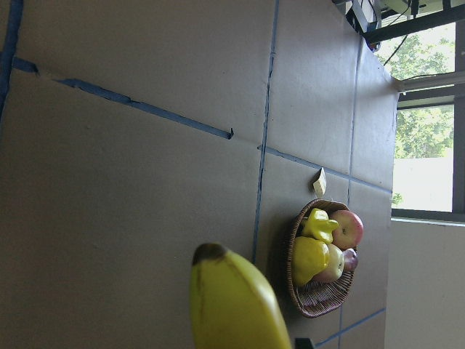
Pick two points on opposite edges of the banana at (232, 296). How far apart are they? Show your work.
Physical size ~ 4.8 cm
Edge pixels: (190, 296), (275, 296)
Size in the image = 275 - 190 = 85 px
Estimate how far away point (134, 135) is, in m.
0.394
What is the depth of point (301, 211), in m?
0.617
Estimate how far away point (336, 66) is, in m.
0.819
